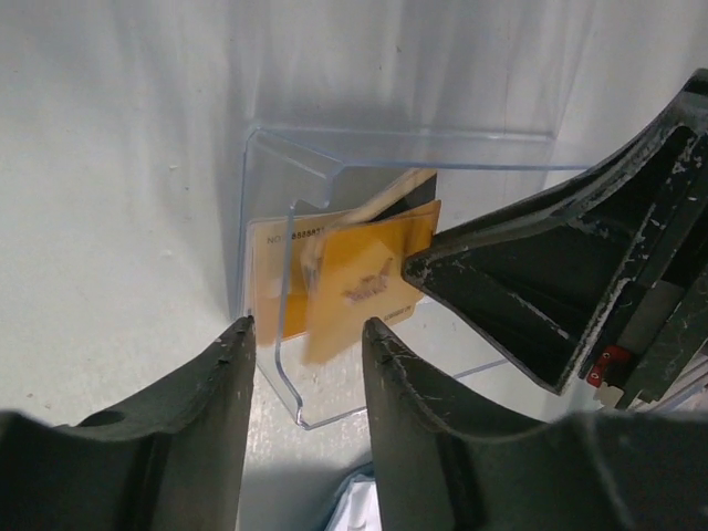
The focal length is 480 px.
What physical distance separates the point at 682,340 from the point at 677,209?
0.127 feet

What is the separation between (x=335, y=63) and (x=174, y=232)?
0.090 metres

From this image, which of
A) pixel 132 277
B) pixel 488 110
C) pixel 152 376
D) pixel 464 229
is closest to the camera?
pixel 132 277

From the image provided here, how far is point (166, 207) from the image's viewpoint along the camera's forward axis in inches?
6.59

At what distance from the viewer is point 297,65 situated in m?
0.175

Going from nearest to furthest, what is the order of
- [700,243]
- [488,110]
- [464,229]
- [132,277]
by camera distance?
[700,243] < [132,277] < [464,229] < [488,110]

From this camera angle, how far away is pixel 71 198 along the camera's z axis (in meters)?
0.148

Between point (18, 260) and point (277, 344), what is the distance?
0.105 meters

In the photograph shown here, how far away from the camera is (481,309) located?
195 millimetres

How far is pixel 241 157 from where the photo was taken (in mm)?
176

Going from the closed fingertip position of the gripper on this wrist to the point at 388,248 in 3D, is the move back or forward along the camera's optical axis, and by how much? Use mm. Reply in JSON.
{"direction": "forward", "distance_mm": 57}

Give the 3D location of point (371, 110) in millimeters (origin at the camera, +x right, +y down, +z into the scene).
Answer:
(7, -65, 202)

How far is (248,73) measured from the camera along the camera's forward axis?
0.165 metres

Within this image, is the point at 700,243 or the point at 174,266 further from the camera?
the point at 174,266

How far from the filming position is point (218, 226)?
0.598ft

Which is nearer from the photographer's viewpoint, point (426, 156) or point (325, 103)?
point (325, 103)

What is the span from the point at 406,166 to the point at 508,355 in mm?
96

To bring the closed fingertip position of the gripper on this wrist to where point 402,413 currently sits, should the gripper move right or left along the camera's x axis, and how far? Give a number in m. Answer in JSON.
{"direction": "right", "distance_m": 0.023}

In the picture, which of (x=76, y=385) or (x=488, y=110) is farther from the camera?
(x=488, y=110)

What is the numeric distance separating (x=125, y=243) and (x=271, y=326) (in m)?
0.068

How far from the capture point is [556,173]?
0.295 metres

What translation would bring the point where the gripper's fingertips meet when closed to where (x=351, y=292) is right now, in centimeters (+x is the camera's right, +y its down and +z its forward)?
(1.3, -0.8, 5.3)

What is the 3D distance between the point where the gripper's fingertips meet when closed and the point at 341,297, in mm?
52

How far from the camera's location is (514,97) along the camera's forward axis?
0.248 metres

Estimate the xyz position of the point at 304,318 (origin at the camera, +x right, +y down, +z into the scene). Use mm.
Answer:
(-21, 22, 198)

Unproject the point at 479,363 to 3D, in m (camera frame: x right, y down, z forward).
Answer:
(0.085, 0.067, 0.335)

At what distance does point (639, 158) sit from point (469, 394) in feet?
0.292
